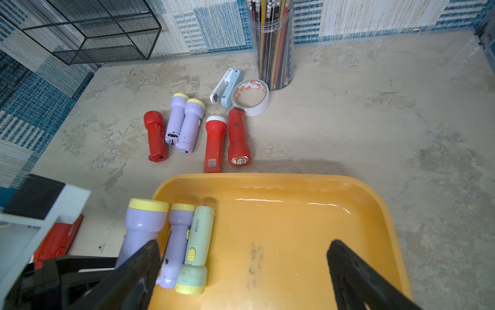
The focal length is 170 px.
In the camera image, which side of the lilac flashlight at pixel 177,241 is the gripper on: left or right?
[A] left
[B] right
B
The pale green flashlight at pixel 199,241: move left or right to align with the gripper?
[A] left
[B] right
B
